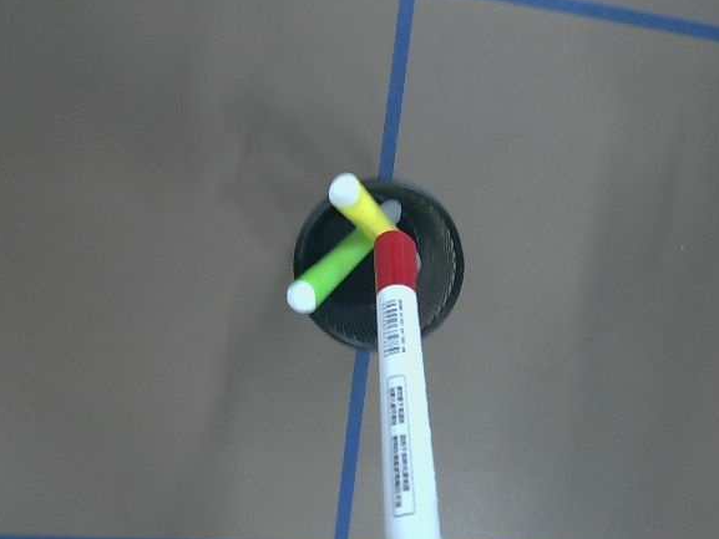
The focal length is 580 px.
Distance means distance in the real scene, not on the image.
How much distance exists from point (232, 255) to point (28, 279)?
130 mm

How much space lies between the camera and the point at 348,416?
41.2 centimetres

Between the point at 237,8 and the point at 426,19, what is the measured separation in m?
0.12

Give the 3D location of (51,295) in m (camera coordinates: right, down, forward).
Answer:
(-0.200, 0.017, 0.381)

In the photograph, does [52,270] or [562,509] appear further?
[562,509]

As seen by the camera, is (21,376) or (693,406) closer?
(21,376)

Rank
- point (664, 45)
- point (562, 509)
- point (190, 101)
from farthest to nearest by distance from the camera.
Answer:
point (562, 509), point (664, 45), point (190, 101)

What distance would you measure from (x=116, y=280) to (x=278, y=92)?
163 mm

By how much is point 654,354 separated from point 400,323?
301 mm

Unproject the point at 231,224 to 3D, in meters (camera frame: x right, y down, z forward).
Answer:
(-0.085, -0.030, 0.386)

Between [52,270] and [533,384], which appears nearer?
[52,270]

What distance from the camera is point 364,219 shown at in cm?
29.2

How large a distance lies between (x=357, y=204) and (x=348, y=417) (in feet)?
0.63

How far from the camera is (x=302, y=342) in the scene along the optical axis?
40.1cm

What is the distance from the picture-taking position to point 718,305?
43.0 centimetres

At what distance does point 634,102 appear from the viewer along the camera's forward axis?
404mm

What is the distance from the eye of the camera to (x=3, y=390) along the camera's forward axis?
0.39 m

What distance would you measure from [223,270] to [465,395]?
193 mm

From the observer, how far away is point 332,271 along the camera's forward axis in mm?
301

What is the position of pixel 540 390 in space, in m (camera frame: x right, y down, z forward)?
(0.134, 0.089, 0.424)

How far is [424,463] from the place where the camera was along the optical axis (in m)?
0.18

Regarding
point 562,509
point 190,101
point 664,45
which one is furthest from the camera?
point 562,509

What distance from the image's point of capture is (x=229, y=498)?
1.343 feet
